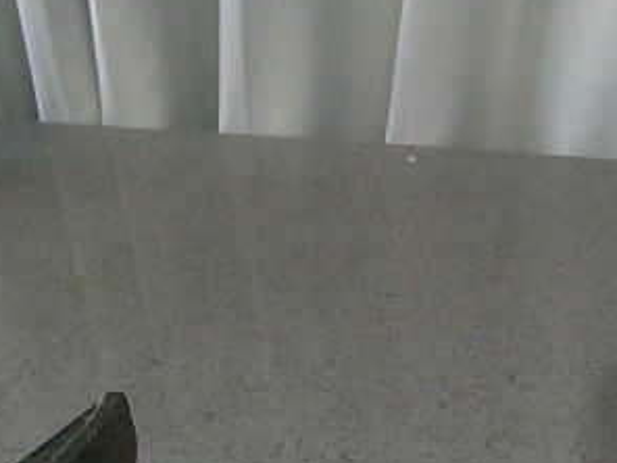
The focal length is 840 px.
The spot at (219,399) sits 46 centimetres from the camera.
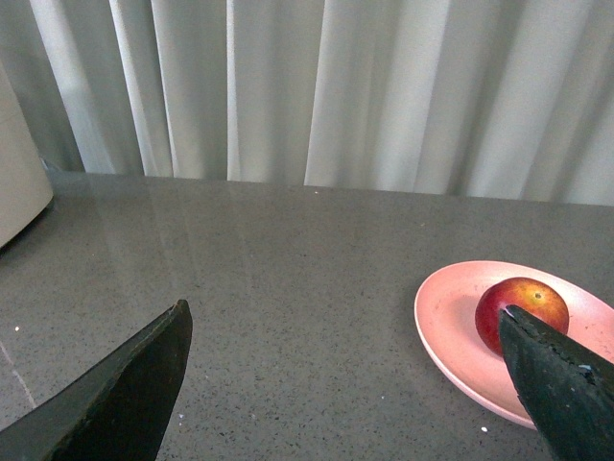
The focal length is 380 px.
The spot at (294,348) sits 40 centimetres from the camera.
